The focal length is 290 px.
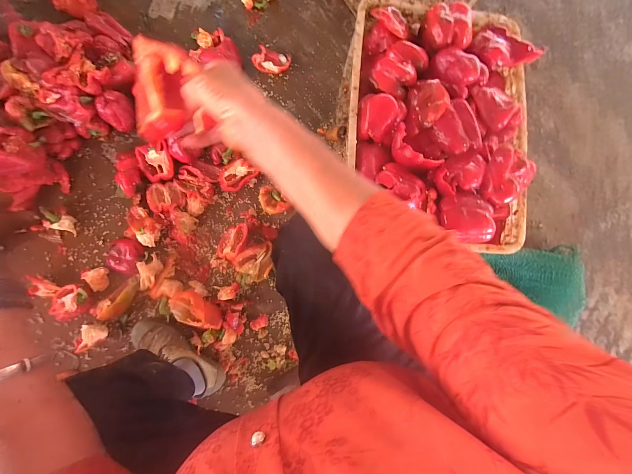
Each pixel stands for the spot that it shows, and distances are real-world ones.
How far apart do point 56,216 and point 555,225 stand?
1.441 metres

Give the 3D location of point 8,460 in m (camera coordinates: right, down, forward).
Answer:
(-0.241, 0.174, 0.224)

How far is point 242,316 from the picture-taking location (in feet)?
2.485

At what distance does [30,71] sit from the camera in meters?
0.669

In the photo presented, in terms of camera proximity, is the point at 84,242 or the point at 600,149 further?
the point at 600,149

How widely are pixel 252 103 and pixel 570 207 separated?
3.592 ft

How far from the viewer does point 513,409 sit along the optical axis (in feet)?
0.488

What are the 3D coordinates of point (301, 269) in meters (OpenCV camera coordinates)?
(-0.017, 0.037, 0.328)

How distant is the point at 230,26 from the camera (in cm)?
87.3

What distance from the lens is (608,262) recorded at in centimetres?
92.8

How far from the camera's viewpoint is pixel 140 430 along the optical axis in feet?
1.262

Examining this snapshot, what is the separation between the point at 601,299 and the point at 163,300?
4.268ft

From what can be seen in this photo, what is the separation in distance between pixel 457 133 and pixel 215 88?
451 millimetres

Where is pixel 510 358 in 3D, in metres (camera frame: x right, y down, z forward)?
(0.110, 0.069, 0.162)

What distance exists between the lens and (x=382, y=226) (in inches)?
9.90

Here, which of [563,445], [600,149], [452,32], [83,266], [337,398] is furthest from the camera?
[600,149]

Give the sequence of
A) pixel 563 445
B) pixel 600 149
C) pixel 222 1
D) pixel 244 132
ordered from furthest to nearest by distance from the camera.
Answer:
pixel 600 149
pixel 222 1
pixel 244 132
pixel 563 445

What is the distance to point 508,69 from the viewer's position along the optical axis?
24.68 inches

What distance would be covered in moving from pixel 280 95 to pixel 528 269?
0.884 m

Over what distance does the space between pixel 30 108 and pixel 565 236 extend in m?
1.537

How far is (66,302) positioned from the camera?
681mm

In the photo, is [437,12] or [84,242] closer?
[437,12]

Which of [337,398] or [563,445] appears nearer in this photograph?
[563,445]
